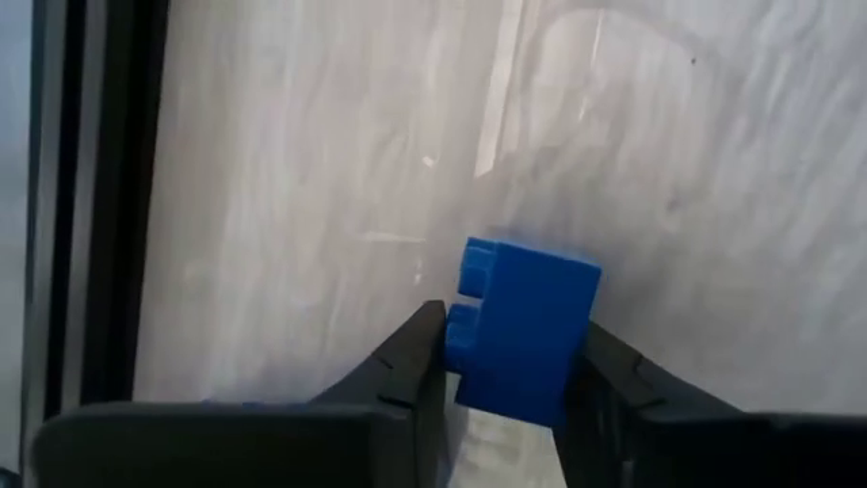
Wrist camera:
> How distant is the black frame rail at (94, 204) from the small blue block at (527, 326)?
1. 118 millimeters 2. 63 millimeters
1
> Tell me the width of the small blue block in the real world.
1. 25 millimeters 2. 13 millimeters 3. 49 millimeters
1
> What's the z-distance of the black frame rail from the camera?
1. 29 millimeters 2. 58 millimeters 3. 117 millimeters
3
